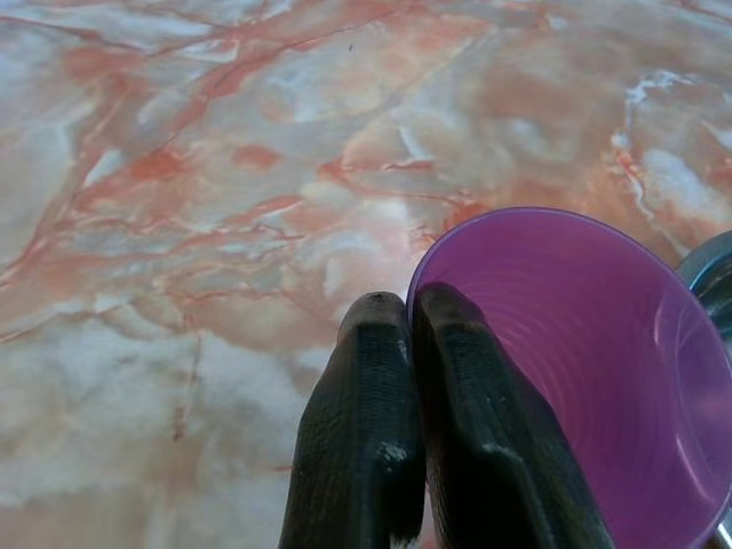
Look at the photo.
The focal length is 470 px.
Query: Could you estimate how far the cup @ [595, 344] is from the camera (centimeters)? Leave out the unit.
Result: 12.3
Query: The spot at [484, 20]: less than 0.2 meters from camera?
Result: no
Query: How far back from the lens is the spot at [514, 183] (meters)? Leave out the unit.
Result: 0.259
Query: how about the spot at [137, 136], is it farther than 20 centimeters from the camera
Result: yes
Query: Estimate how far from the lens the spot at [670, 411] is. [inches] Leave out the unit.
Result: 4.1
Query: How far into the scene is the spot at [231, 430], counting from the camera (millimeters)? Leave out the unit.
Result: 176
